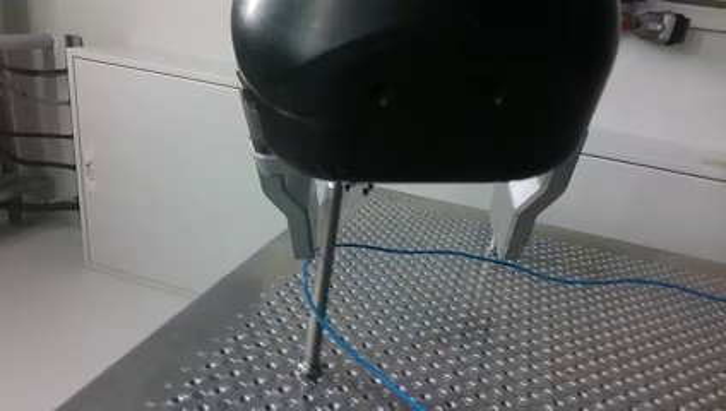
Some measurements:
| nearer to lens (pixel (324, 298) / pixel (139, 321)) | Pixel (324, 298). |
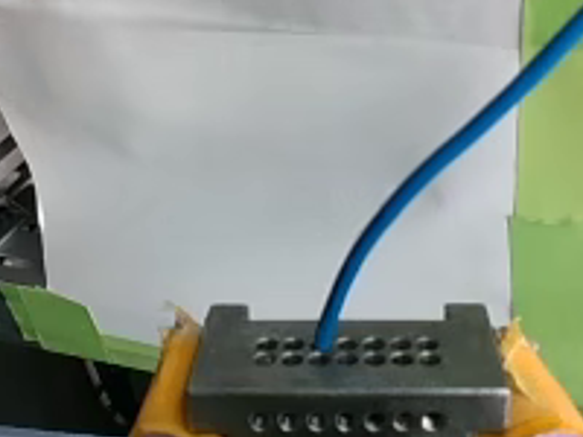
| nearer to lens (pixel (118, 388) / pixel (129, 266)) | Pixel (129, 266). |
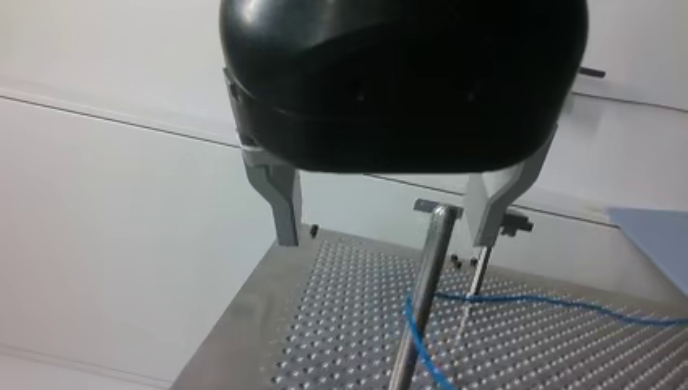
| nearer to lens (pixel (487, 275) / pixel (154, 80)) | Pixel (487, 275). |
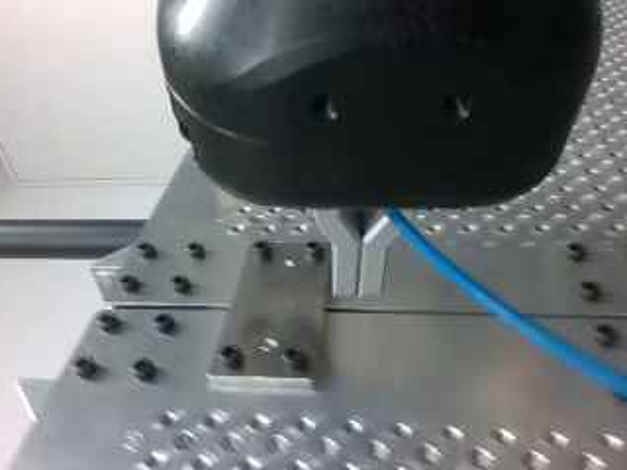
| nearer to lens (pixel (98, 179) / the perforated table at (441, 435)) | The perforated table at (441, 435). |
